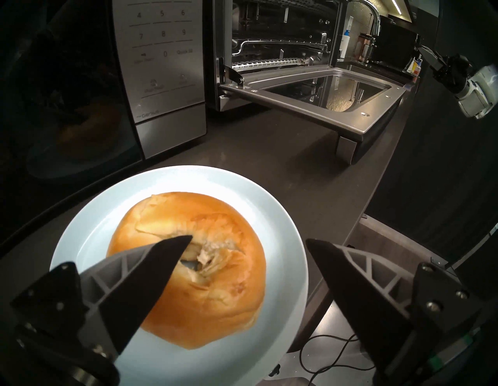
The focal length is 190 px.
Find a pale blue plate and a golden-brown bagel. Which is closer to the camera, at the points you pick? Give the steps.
Pale blue plate: at (283, 229), depth: about 15.4 cm
Golden-brown bagel: at (216, 223), depth: about 10.8 cm
Comparison: 10.8 < 15.4
Closer: golden-brown bagel
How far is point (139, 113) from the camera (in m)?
0.17
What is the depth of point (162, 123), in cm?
19.0
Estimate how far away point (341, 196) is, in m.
0.20
